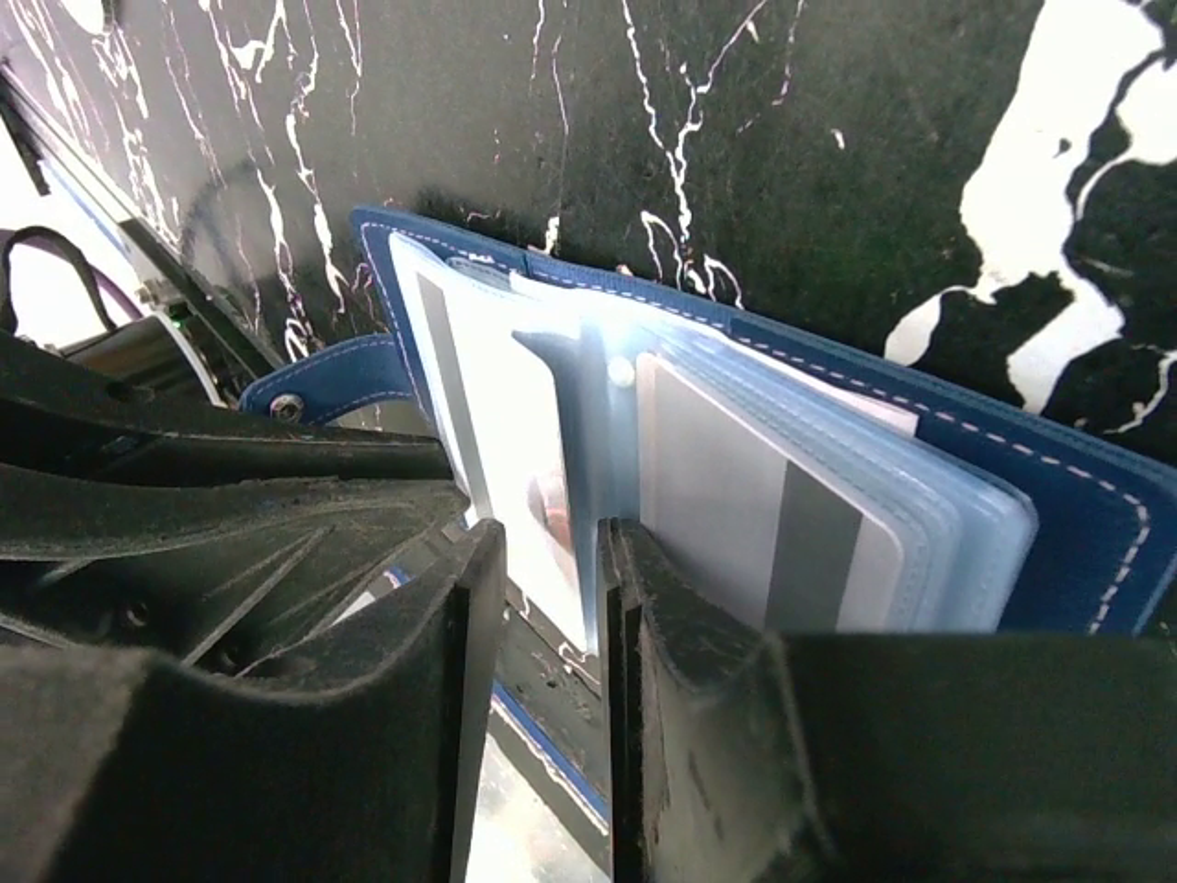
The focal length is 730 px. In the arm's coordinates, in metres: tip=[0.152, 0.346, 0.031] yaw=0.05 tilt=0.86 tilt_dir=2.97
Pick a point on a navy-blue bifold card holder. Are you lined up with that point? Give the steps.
Navy-blue bifold card holder: pixel (1100, 560)
Where the gripper would land, going straight down: (562, 522)
Error right in the image ≈ 0.080 m
Error up in the image ≈ 0.052 m, after correcting for the viewing angle (in raw pixels, the point is below the landing spot)
Image right, in the arm's axes = (cos(yaw), sin(yaw)) = (cos(0.05), sin(0.05)) = (0.999, 0.050)
Image up, in the arm's axes = (-sin(yaw), cos(yaw)) = (-0.050, 0.999)
Move = error right × image right + error up × image up = 0.080 × (0.999, 0.050) + 0.052 × (-0.050, 0.999) = (0.077, 0.056) m
Target = tip + move = (0.152, 0.346) + (0.077, 0.056) = (0.229, 0.402) m
Length of the move = √(0.077² + 0.056²) = 0.095 m
Lined up (within 0.02 m)? 0.095 ≥ 0.02, so no
